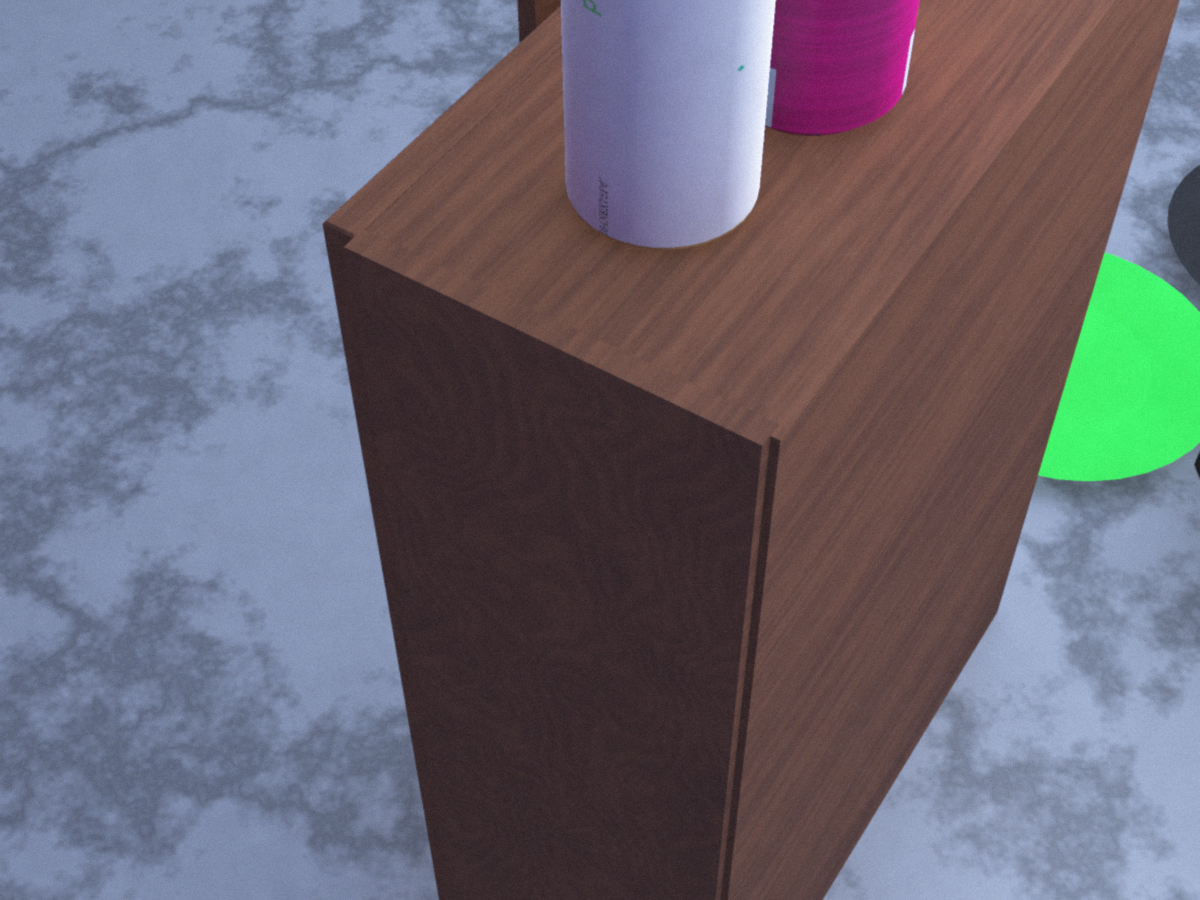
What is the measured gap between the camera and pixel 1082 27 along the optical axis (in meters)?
0.657

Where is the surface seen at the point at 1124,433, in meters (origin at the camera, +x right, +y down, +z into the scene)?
(0.374, -0.012, 1.242)

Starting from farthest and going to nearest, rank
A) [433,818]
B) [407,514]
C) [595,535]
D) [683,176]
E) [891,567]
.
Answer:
[433,818] > [891,567] > [407,514] > [595,535] > [683,176]

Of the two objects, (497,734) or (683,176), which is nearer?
(683,176)

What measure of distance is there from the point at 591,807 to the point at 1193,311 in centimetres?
75.0

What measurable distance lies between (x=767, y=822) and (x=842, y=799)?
0.166 metres

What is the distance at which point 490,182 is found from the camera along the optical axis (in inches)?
23.73

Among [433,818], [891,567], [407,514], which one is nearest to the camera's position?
[407,514]

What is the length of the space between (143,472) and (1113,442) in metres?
0.688

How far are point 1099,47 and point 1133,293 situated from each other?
68.3 centimetres

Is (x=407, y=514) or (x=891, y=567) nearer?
(x=407, y=514)

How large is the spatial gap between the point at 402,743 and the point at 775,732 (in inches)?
17.33

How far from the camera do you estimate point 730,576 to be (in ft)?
1.913

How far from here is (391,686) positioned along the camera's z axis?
44.06 inches

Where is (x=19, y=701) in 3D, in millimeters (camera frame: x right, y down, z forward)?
(-371, 161, 1113)

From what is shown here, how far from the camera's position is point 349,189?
1.425 m

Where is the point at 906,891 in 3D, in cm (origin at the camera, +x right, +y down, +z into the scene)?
(18.1, 26.0, 102.6)

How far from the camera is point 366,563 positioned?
1.182m

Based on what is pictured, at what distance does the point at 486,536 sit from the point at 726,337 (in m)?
0.151

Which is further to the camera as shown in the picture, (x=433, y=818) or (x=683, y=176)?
(x=433, y=818)

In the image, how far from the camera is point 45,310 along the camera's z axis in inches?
52.67

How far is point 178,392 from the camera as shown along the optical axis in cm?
128.3

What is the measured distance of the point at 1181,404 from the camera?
4.118 ft
